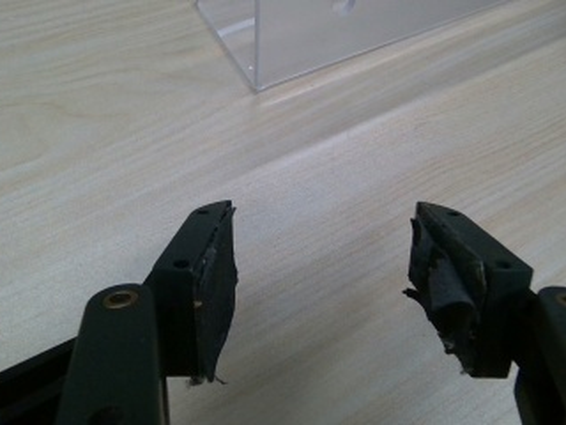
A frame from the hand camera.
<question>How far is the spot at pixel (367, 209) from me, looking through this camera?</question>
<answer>Around 142 mm</answer>
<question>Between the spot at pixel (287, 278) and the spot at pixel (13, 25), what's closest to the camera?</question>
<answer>The spot at pixel (287, 278)</answer>
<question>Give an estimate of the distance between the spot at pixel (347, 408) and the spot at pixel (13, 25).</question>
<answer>Around 206 mm</answer>
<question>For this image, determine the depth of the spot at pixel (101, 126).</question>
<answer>Around 150 mm</answer>
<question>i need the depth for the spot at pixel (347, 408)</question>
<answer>Around 112 mm</answer>
